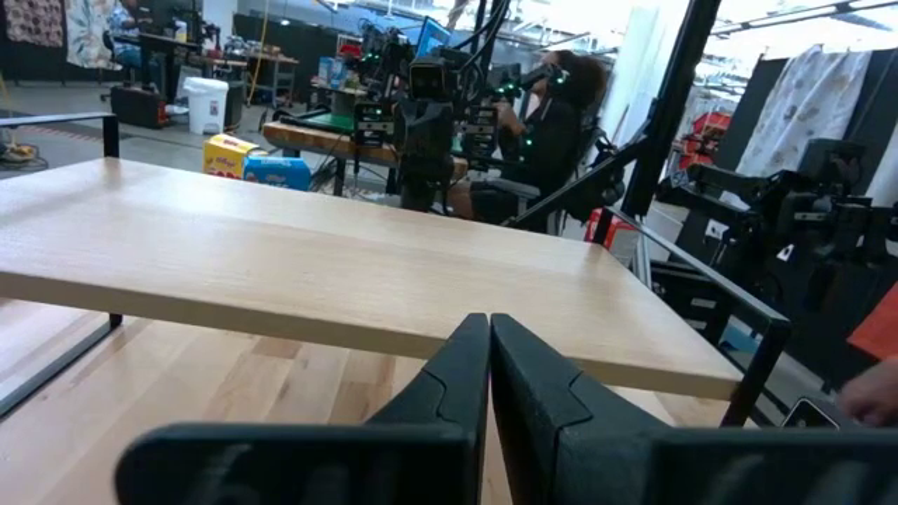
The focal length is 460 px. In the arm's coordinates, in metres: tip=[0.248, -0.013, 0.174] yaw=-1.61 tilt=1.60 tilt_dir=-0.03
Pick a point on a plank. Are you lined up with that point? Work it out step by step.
Plank: at (135, 239)
Spot straight below the gripper: (459, 478)
Error right in the picture ≈ -0.158 m
Error up in the picture ≈ 0.108 m
Picture right, in the arm's axes = (cos(yaw), sin(yaw)) = (cos(-1.61), sin(-1.61)) = (-0.039, -0.999)
Picture up, in the arm's axes = (-sin(yaw), cos(yaw)) = (0.999, -0.039)
Move = error right × picture right + error up × picture up = -0.158 × (-0.039, -0.999) + 0.108 × (0.999, -0.039) = (0.114, 0.154) m
New position = tip + move = (0.248, -0.013) + (0.114, 0.154) = (0.362, 0.141) m
Distance to move = √(0.114² + 0.154²) = 0.192 m
Lined up (within 0.02 m)? 0.192 ≥ 0.02, so no
